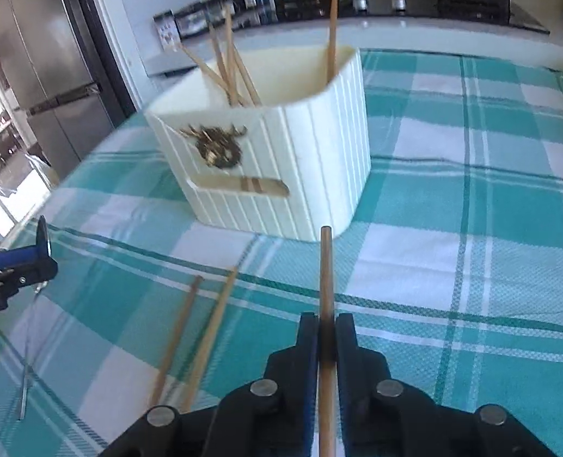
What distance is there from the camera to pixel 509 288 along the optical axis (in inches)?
7.80

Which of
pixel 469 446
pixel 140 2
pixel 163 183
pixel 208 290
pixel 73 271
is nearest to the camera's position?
pixel 469 446

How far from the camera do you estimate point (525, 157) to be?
0.283 metres

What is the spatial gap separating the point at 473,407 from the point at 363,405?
14.1 centimetres

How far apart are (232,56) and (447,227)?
0.254m

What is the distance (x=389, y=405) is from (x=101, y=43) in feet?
3.288

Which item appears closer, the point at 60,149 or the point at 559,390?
the point at 559,390

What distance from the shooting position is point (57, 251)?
14.60 inches

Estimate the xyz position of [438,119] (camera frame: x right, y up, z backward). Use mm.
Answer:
(189, 135, -363)

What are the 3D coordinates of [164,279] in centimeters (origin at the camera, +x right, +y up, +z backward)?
(-10.8, -4.5, -29.0)

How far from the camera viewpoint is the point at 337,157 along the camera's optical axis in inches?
9.00

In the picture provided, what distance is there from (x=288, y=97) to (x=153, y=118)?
134 mm

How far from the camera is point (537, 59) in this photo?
0.413 meters

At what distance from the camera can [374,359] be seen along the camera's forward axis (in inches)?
3.37

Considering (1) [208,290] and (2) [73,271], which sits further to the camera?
(2) [73,271]

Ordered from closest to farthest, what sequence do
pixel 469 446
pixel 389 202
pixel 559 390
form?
pixel 469 446 < pixel 559 390 < pixel 389 202

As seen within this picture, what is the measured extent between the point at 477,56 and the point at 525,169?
1.119 feet

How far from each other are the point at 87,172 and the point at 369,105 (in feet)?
1.531

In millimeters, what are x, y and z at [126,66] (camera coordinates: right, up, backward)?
(-437, 439, -771)

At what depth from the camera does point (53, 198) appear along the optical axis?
1.592 feet

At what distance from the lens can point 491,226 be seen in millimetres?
239

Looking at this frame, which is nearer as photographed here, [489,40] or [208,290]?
[208,290]

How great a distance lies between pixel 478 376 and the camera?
16.6 cm
